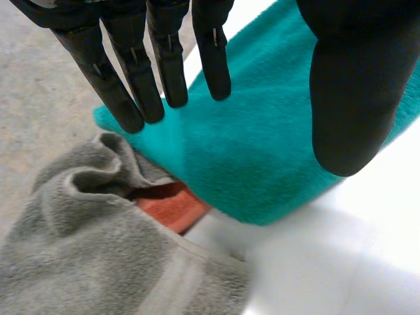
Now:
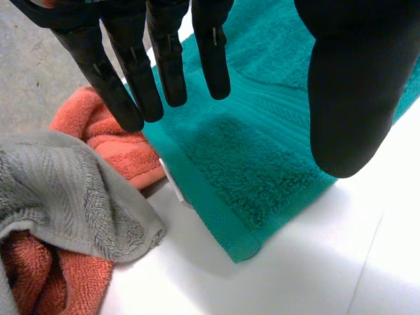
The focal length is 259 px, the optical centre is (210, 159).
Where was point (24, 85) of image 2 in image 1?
[64, 137]
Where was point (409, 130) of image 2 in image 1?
[380, 207]
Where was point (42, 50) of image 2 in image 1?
[76, 104]
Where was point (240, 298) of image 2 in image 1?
out of view
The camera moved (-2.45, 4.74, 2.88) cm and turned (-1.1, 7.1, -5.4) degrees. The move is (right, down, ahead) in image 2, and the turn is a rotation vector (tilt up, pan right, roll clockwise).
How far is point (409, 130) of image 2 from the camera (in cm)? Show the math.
Match in image 1: (380, 207)
Lens distortion: small
Corrected for the turn = (380, 207) rotated by (1.1, -7.1, 5.4) degrees = (332, 212)
Shift in y = 212 - 130 = 82 px
Pixels from centre = 212 - 159 = 53 px
Depth = (focal length * move down - pixels from centre * move ahead) / shift = (259 * 4.74 - 53 * 2.88) / 82 = (1227.66 - 152.64) / 82 = 1075.02 / 82 = 13.1 cm
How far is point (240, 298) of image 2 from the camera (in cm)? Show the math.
Match in image 1: out of view, so can't triangulate
Depth ≈ 13.1 cm
